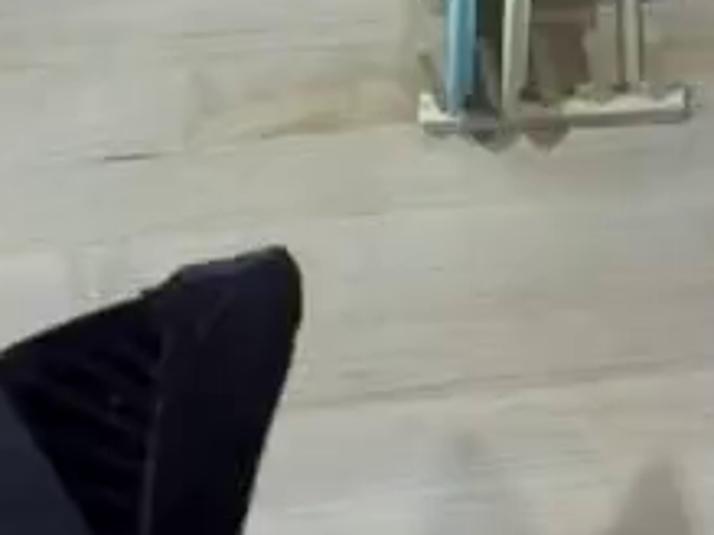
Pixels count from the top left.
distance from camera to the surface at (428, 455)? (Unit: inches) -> Depth: 20.9 inches.
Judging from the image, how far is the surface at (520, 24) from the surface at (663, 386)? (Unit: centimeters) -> Best guess: 16.9 centimeters.
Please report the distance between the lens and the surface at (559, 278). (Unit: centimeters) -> 54.0 centimeters from the camera.
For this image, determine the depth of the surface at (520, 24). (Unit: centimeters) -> Around 49.1 centimeters.
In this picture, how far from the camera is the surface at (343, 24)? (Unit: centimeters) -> It's roughly 61.0 centimeters from the lens.
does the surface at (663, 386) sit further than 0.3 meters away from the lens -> yes
